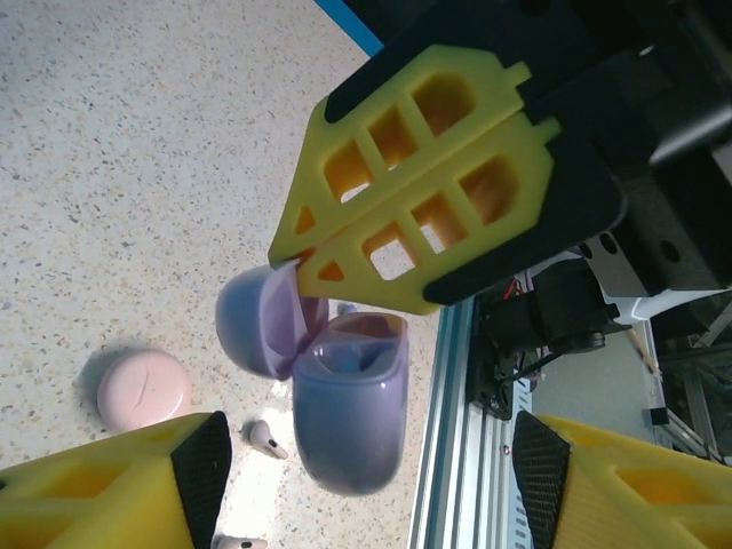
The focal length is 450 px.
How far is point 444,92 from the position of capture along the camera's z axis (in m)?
0.087

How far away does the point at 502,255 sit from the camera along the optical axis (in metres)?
0.082

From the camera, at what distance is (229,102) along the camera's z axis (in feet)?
1.251

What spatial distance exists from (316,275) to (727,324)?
12.196 ft

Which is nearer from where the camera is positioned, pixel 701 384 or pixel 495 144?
pixel 495 144

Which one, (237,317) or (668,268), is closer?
(237,317)

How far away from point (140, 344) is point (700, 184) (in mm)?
281

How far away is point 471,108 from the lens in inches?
3.24

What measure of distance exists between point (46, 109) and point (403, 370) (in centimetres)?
31.3

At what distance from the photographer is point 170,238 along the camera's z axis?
30.6 cm

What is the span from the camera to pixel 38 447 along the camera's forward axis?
0.223m

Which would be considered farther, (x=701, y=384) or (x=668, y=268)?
(x=701, y=384)

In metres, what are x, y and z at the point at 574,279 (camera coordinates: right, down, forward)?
(0.198, 0.005, 0.421)

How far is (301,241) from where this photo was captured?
3.82 inches

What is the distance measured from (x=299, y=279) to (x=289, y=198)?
0.059 ft

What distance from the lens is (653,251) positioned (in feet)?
0.349

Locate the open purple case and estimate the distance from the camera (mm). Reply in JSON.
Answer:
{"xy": [345, 403], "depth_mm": 75}

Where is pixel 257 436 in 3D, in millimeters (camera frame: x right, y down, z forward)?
(-72, 108, 296)
